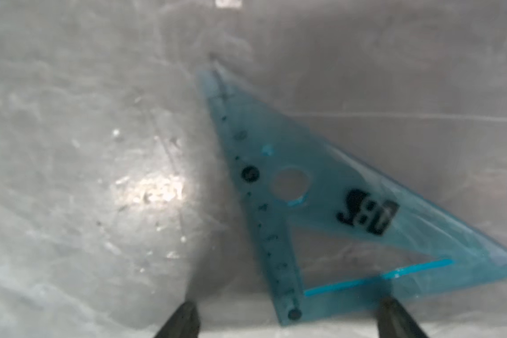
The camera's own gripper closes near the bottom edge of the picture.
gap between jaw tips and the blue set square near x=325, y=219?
1.5 inches

